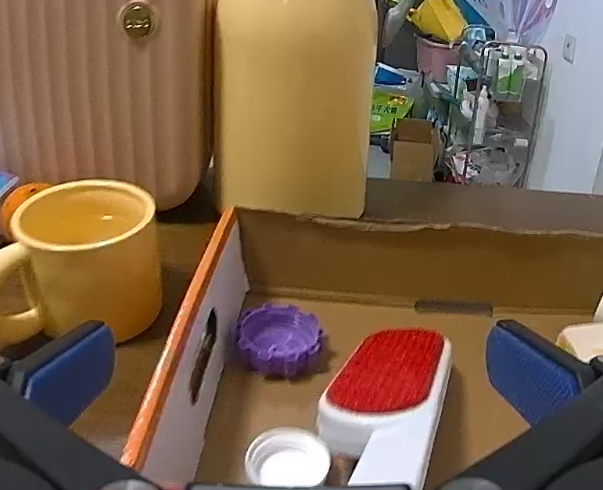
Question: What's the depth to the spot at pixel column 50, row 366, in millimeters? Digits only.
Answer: 108

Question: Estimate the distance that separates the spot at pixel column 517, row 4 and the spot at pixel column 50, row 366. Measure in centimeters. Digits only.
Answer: 250.7

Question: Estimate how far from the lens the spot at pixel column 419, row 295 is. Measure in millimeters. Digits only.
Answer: 415

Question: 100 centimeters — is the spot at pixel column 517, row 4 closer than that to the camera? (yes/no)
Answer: no

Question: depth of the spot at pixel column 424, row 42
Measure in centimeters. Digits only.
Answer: 264.5

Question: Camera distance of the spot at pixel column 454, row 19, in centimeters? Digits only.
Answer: 241.3

